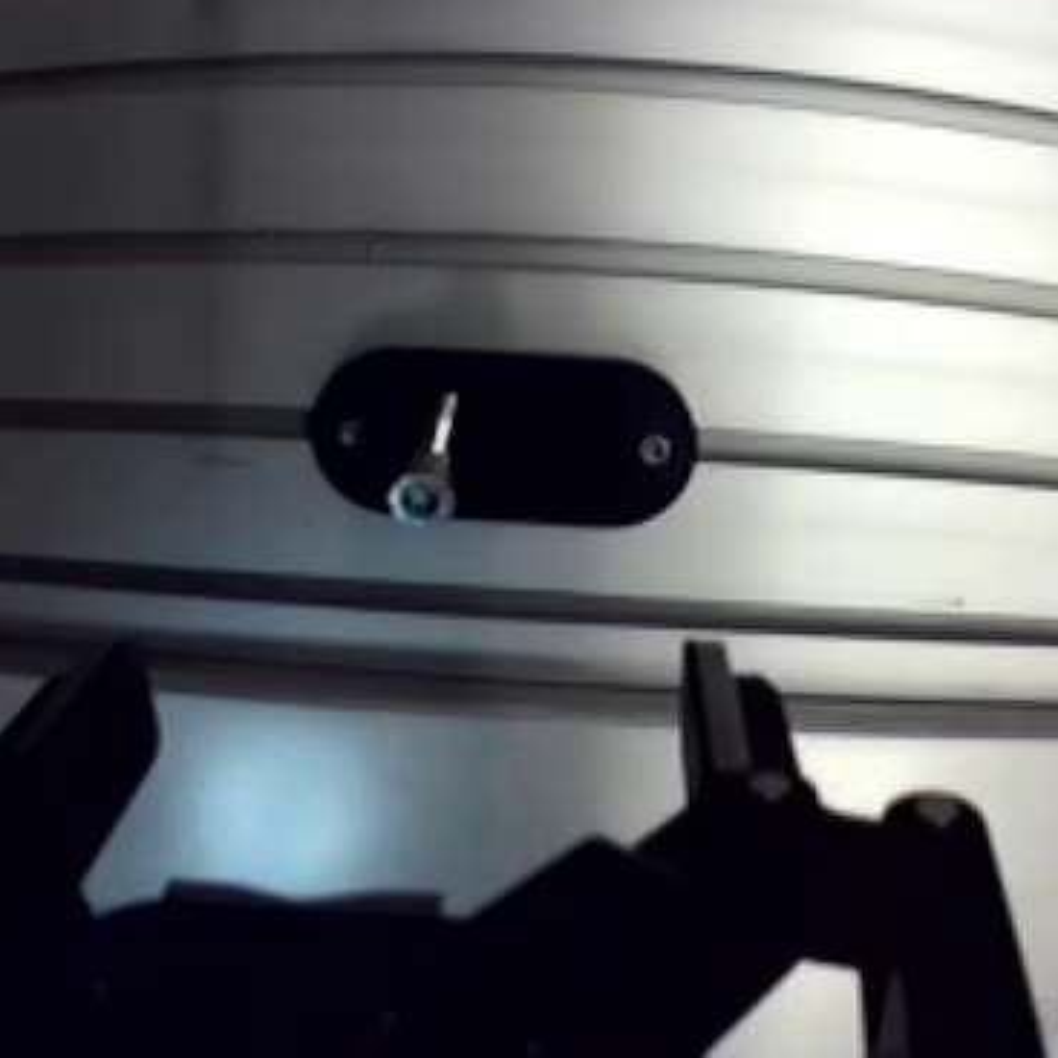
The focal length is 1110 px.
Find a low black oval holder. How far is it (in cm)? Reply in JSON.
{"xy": [569, 442], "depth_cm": 29.1}
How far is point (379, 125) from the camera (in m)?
0.28
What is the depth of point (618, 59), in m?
0.27
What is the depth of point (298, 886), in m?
0.34
